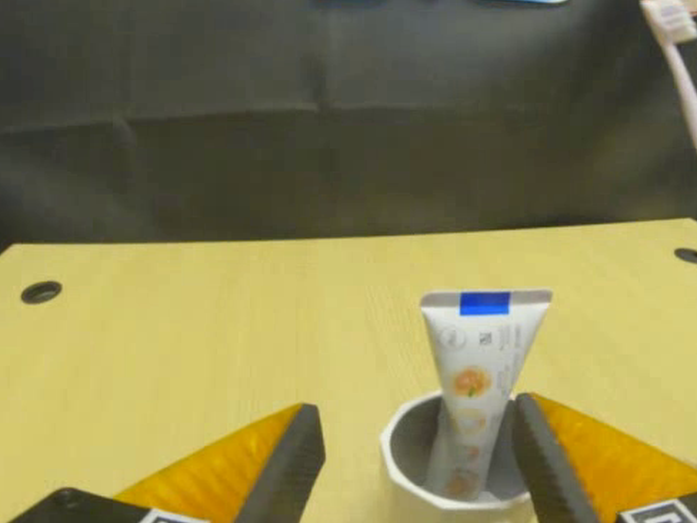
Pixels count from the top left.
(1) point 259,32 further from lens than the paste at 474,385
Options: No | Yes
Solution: Yes
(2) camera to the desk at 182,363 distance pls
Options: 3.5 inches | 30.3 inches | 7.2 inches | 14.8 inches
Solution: 14.8 inches
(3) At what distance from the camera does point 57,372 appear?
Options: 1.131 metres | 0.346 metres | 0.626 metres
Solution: 0.346 metres
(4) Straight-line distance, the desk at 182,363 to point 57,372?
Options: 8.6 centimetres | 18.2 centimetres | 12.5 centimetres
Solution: 12.5 centimetres
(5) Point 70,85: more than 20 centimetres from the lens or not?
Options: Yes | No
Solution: Yes
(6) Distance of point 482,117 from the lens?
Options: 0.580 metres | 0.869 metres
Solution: 0.580 metres
